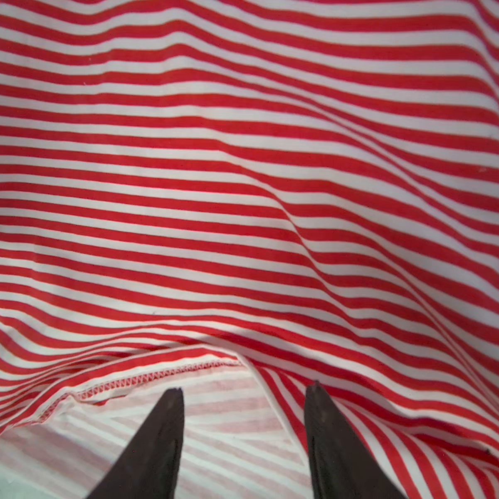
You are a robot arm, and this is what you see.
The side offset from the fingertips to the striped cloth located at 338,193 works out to 4.4 centimeters to the right.
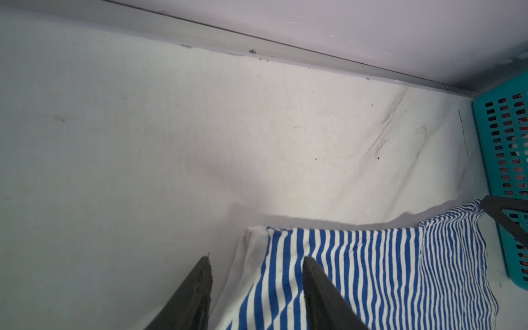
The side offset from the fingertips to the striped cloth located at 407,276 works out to 13.7 centimeters to the right.
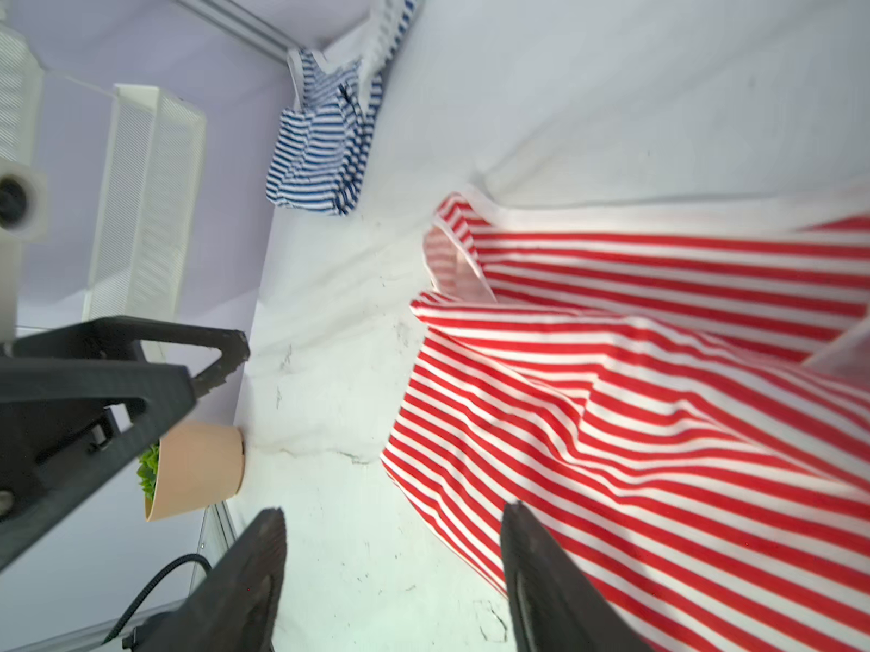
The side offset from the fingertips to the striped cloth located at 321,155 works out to 8.3 centimeters to the left.
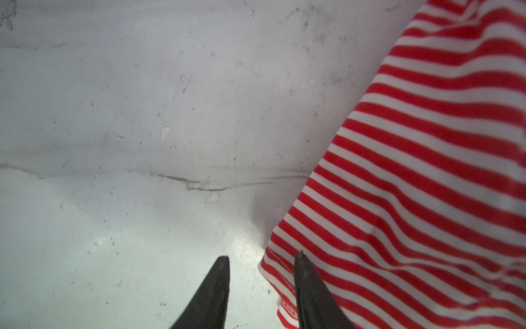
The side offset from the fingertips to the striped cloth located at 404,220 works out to 6.5 centimeters to the right.
